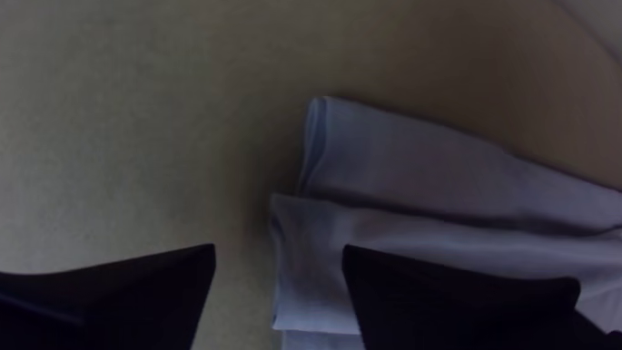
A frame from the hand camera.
> which of pixel (414, 35) and pixel (320, 271) does the camera see from farther away
Pixel (414, 35) is further.
> Pixel (35, 14) from pixel (407, 153), distance? Report lengths in centimeters.
That's roughly 25.5 cm.
> dist pixel (202, 182) to pixel (320, 271)? Report lengths in centimeters.
Around 6.6 cm.
> does the camera sit more than 10 cm from pixel (35, 14)
Yes.
> Is the distance from the camera to pixel (202, 182) greater than the distance to pixel (528, 214)?
No.
> Distance between pixel (291, 126) and pixel (528, 214) please
Report lengths in centimeters.
roughly 16.1 cm
> Need depth of pixel (407, 153) from the camera. Report lengths in centimeters.
It's roughly 15.4 cm from the lens.
